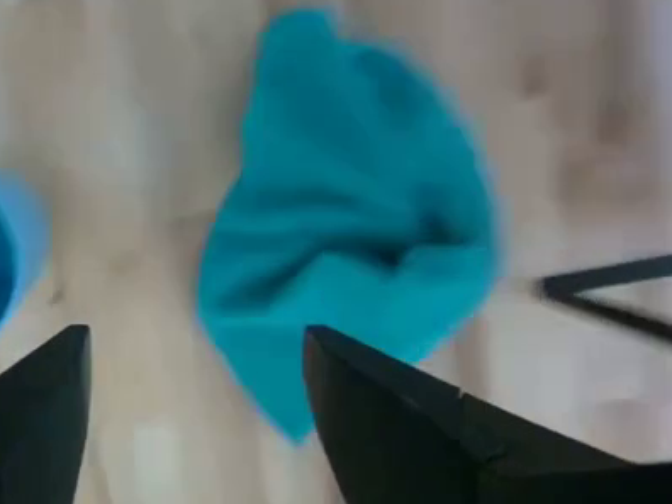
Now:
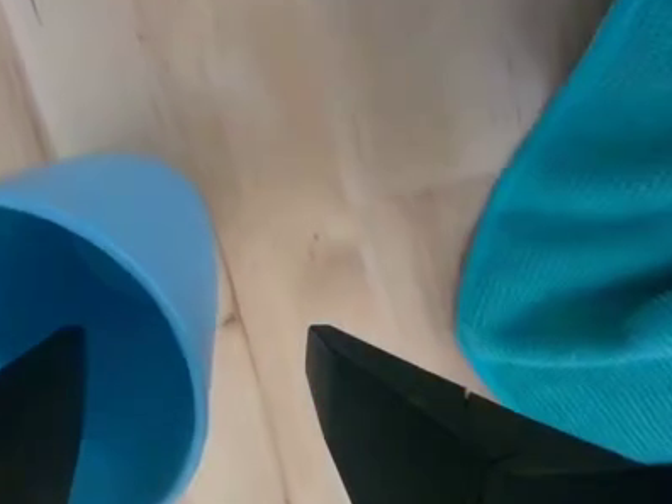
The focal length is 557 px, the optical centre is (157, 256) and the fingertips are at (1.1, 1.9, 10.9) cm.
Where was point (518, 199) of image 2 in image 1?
[224, 223]
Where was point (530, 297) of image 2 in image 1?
[229, 283]
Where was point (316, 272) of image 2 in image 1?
[116, 267]
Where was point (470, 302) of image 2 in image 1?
[203, 288]
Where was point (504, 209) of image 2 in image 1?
[218, 230]
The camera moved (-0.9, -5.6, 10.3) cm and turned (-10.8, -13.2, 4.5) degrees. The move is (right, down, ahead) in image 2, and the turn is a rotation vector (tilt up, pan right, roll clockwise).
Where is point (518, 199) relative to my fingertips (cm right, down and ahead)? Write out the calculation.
Match in image 1: (224, 223)
Lens distortion: small
With the camera's turn undone = (224, 223) rotated by (10.8, 13.2, -4.5) degrees = (358, 99)
Shift in x = 358 - 518 = -160 px
Pixels from centre = 358 - 157 = 201 px
Depth = (focal length * move right - pixels from centre * move ahead) / shift = (557 * (-0.9) - 201 * 10.3) / (-160) = (-501.3 - 2070.3) / (-160) = -2571.6 / (-160) = 16.1 cm
Right of the camera ~ 10.6 cm
Down from the camera ~ -1.7 cm
From the fingertips = (right, down, depth) - fingertips = (10.6, -1.7, 16.1) - (1.1, 1.9, 10.9) = (9.5, -3.6, 5.2) cm
Is that point where the fingertips would close? no
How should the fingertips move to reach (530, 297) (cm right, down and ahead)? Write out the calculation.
Match in image 1: (229, 283)
Lens distortion: small
With the camera's turn undone = (229, 283) rotated by (10.8, 13.2, -4.5) degrees = (365, 164)
Shift in x = 365 - 530 = -165 px
Pixels from centre = 365 - 157 = 208 px
Depth = (focal length * move right - pixels from centre * move ahead) / shift = (557 * (-0.9) - 208 * 10.3) / (-165) = (-501.3 - 2142.4) / (-165) = -2643.7 / (-165) = 16.0 cm
Right of the camera ~ 10.9 cm
Down from the camera ~ 1.2 cm
From the fingertips = (right, down, depth) - fingertips = (10.9, 1.2, 16.0) - (1.1, 1.9, 10.9) = (9.8, -0.7, 5.1) cm
Is that point where the fingertips would close? no
